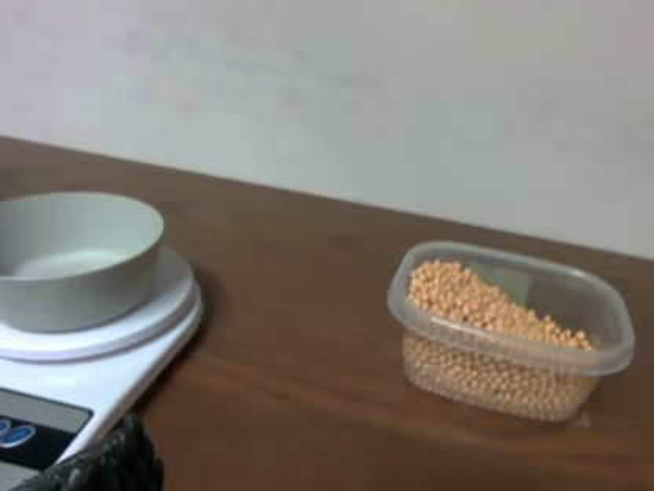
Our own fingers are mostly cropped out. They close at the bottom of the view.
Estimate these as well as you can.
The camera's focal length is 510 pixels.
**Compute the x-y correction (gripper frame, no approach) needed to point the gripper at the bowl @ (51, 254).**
24.9 cm to the left / 6.1 cm down

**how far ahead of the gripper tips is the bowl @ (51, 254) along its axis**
26.3 cm

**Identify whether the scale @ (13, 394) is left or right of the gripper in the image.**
Left

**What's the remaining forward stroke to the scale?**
15.6 cm

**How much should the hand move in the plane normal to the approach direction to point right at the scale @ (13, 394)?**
21.5 cm to the left / 10.3 cm down

